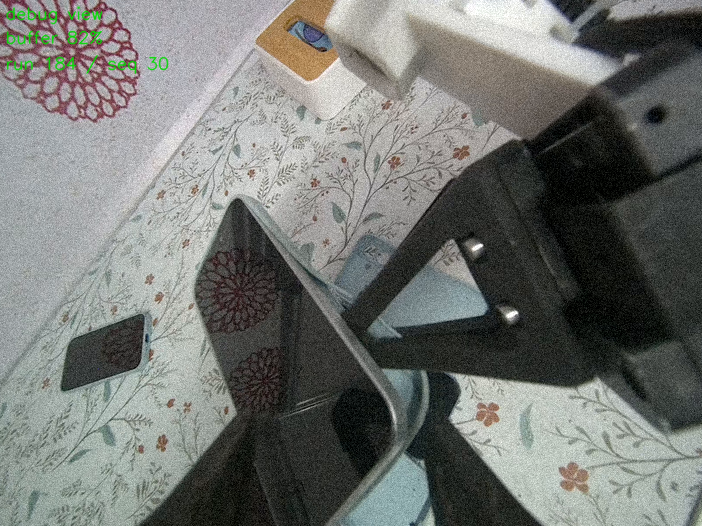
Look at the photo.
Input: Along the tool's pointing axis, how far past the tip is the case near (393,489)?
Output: 7.9 cm
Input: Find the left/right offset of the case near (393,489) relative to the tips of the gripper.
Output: 4.8 cm right
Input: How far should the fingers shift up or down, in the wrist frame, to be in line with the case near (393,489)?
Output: 18.4 cm down
